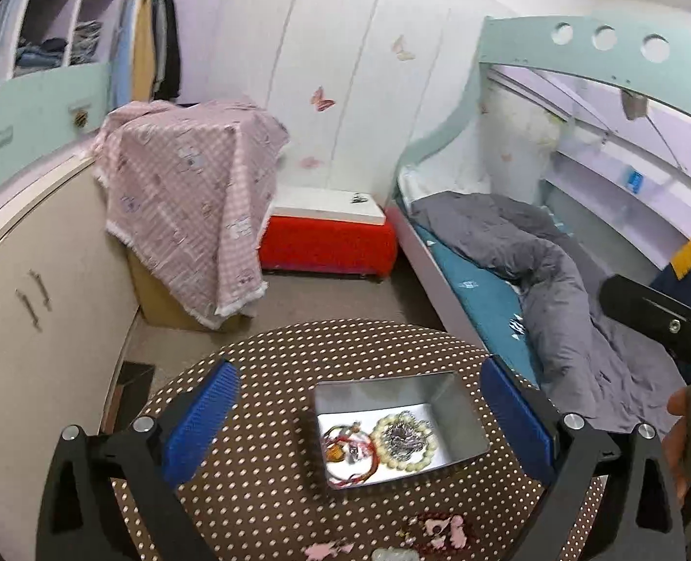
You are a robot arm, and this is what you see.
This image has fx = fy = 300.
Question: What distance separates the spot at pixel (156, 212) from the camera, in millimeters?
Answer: I'd estimate 804 mm.

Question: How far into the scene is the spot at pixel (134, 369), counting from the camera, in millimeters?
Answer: Its depth is about 923 mm.

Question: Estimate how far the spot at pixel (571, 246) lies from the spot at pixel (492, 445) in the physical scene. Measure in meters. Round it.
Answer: About 1.39 m, straight-line.

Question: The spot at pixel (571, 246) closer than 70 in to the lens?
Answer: Yes

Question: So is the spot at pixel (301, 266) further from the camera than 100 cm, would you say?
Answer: Yes

